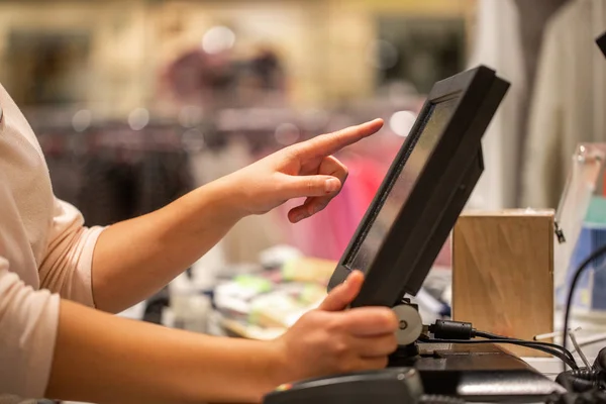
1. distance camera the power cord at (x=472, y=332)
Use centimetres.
The depth is 129.2 centimetres.
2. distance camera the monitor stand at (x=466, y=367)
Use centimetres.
The depth is 114.2 centimetres.
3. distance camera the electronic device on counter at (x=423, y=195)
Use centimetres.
The depth is 108.4 centimetres.
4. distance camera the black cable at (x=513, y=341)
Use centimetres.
The depth is 127.6 centimetres.
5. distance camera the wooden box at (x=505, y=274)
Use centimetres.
The depth is 145.7 centimetres.
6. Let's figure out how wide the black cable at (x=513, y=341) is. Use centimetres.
Something like 0.5 centimetres.
